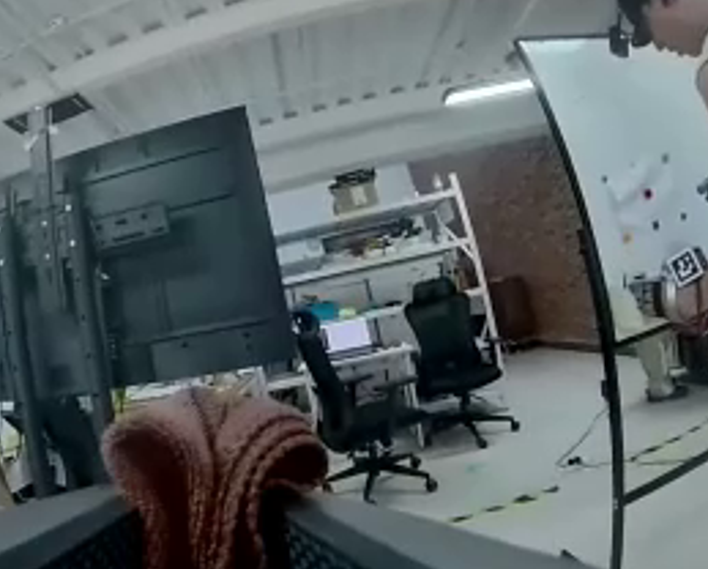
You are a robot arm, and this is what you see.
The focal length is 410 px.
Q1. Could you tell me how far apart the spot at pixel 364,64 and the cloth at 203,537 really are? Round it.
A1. Roughly 12 feet.

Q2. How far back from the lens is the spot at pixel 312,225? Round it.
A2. I'd say 12 feet.

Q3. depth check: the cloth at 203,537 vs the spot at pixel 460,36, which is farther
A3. Looks like the spot at pixel 460,36.

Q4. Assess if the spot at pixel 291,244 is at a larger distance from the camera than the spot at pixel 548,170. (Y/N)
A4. N

